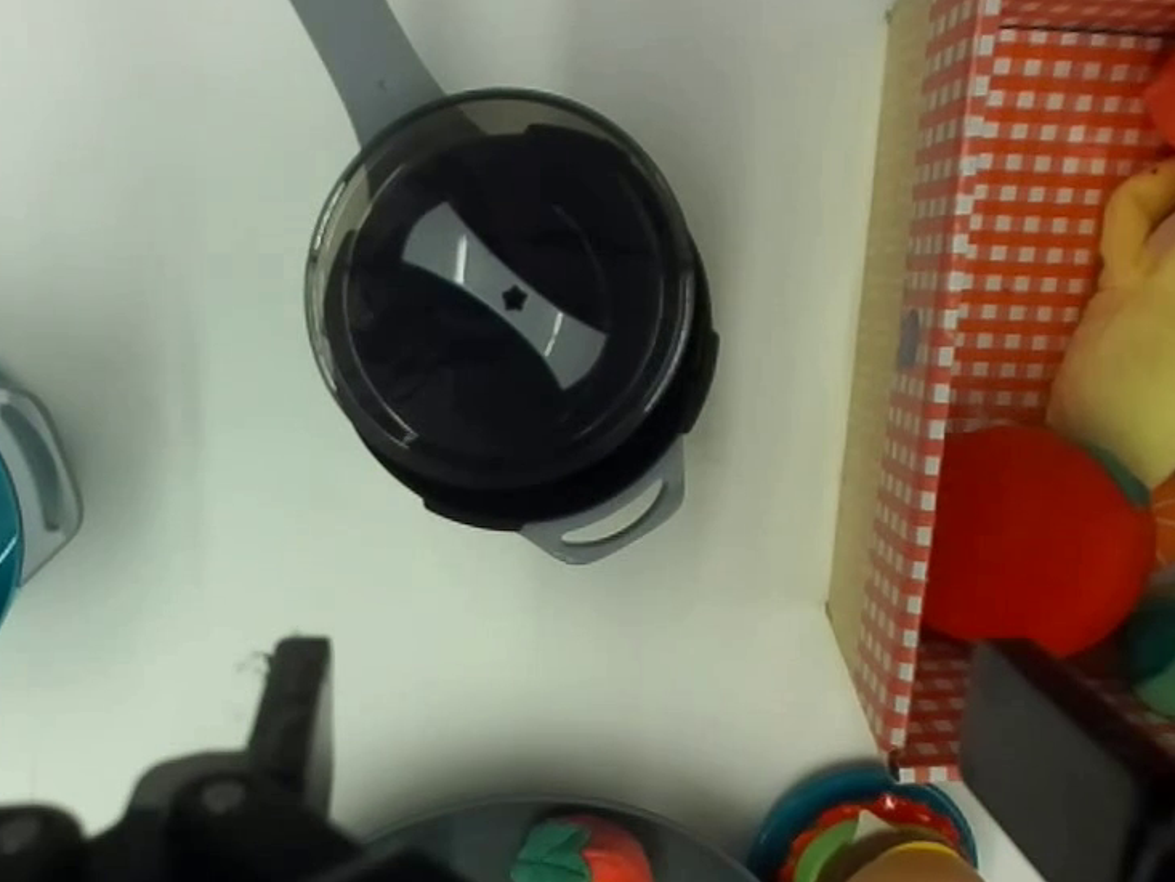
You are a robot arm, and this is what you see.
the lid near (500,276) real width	0.111 metres
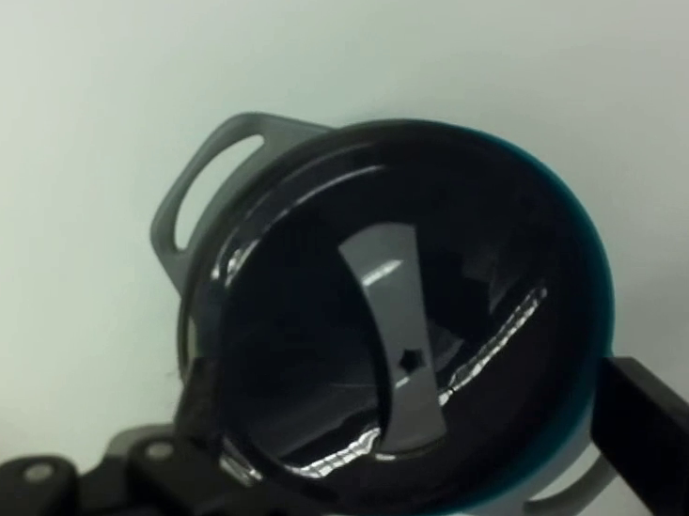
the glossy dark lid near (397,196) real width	0.109 metres
